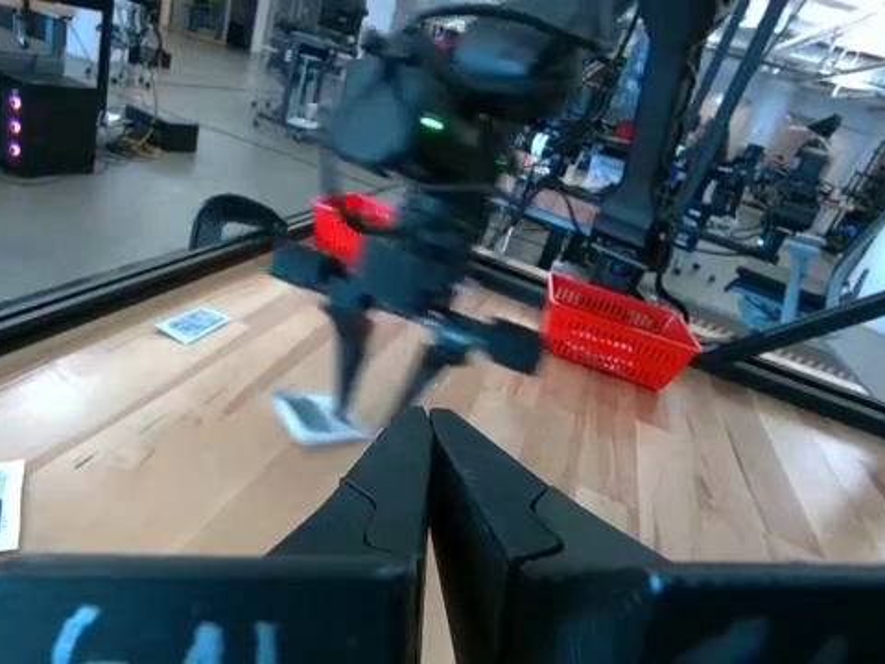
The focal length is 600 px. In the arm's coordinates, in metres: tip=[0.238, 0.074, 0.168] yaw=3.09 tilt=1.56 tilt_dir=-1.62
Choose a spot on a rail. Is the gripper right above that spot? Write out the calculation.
Rail: pixel (63, 325)
Spot straight below the gripper: below the image
Offset right in the image ≈ -0.209 m
Offset up in the image ≈ 0.301 m
Image right, in the arm's axes = (cos(yaw), sin(yaw)) = (cos(3.09), sin(3.09)) = (-0.999, 0.052)
Image up, in the arm's axes = (-sin(yaw), cos(yaw)) = (-0.052, -0.999)
Move = offset right * image right + offset up * image up = -0.209 * (-0.999, 0.052) + 0.301 * (-0.052, -0.999) = (0.193, -0.312) m
Goal = tip + move = (0.238, 0.074) + (0.193, -0.312) = (0.431, -0.238) m
Length of the move = sqrt(0.193^2 + (-0.312)^2) = 0.367 m
Lined up (within 0.02 m)? 0.367 >= 0.02, so no
